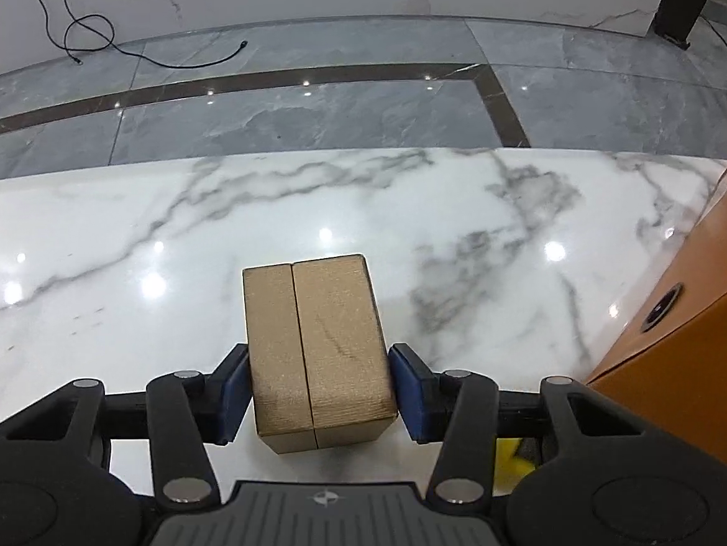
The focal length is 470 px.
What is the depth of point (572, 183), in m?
0.25
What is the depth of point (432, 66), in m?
0.94
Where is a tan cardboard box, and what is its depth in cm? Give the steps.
Position in the image: (322, 388)
Endpoints: (251, 363), (384, 345)
Size in pixels = √((384 - 251)² + (363 - 345)²) = 134 px
Real size ≈ 3.9 cm
Depth = focal length · real size / size in pixels = 470 · 3.9 / 134 = 13.7 cm
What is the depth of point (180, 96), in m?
0.90
